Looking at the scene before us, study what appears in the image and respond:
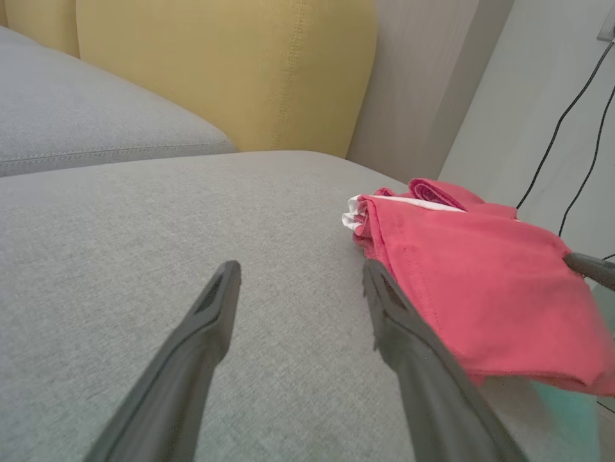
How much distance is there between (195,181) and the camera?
0.32 metres

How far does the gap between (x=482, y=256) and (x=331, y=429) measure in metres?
0.14

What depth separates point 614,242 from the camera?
0.74m

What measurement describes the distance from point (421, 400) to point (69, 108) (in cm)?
63.6

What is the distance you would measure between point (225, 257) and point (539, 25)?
96.7 centimetres

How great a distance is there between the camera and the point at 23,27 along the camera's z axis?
152.3 centimetres

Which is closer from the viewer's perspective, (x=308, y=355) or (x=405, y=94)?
(x=308, y=355)

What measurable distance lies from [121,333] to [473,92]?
99.1 centimetres

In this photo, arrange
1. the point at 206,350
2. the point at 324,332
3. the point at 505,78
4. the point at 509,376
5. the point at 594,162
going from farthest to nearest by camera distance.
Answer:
1. the point at 505,78
2. the point at 594,162
3. the point at 509,376
4. the point at 324,332
5. the point at 206,350

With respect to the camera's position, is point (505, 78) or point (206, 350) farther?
point (505, 78)

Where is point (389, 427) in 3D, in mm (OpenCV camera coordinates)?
(39, 94, 145)

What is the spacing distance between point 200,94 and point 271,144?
240mm

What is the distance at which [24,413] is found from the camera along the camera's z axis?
0.10 m

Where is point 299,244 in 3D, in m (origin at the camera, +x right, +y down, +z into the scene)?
(-0.006, 0.011, 0.251)

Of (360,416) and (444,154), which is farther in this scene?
(444,154)

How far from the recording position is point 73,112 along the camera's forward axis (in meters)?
0.49

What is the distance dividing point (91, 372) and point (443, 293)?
0.591 feet

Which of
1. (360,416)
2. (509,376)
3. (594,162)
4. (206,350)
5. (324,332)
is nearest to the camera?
(206,350)

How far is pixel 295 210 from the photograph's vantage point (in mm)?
304

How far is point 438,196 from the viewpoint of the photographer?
0.34 metres

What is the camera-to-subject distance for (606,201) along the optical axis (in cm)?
74.0

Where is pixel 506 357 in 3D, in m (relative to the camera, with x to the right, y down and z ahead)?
(0.108, 0.069, 0.167)

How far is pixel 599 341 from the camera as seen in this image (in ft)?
0.57
